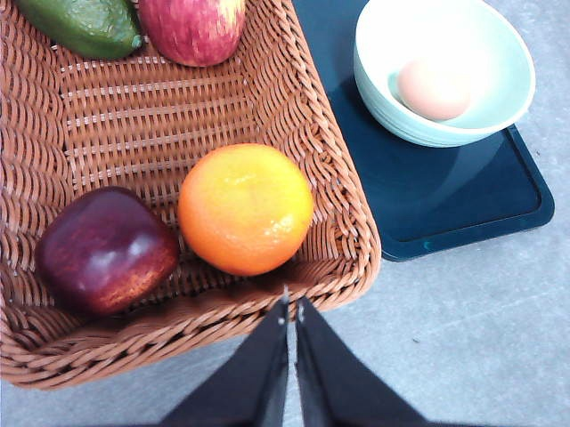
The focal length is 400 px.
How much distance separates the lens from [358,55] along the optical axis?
11.32 inches

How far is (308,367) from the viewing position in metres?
0.089

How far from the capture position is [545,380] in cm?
28.2

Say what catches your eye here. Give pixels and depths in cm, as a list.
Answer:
- egg (434, 87): 34.1 cm

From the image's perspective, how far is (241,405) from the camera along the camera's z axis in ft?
0.239

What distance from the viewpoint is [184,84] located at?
30.2 centimetres

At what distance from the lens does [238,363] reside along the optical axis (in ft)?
0.285

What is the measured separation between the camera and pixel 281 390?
0.325ft

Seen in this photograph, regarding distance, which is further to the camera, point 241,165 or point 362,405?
point 241,165

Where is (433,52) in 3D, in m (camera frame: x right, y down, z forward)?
(0.120, -0.142, 0.357)

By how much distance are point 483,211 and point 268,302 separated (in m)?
0.205

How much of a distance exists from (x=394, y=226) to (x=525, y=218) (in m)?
0.110

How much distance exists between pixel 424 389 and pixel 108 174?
9.81 inches

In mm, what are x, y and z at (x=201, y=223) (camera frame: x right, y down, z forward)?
(-50, 6, 211)

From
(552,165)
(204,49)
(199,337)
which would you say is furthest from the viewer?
(552,165)

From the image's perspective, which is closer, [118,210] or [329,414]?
[329,414]

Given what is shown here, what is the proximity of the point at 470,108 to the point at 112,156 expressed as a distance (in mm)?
279

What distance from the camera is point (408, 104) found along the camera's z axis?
13.55 inches
